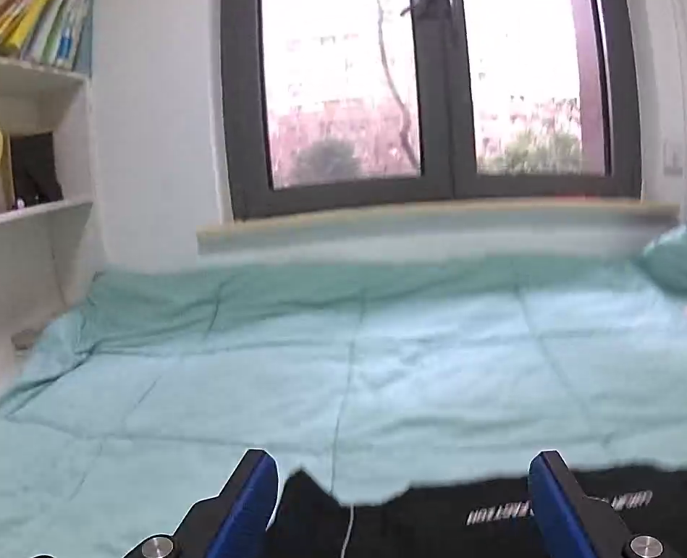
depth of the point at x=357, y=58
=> 49 inches.
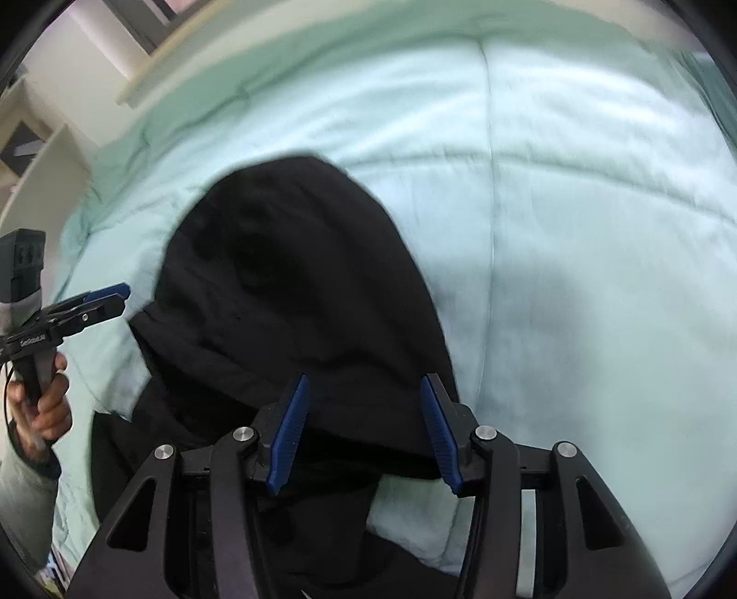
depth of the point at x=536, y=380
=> 5 inches.
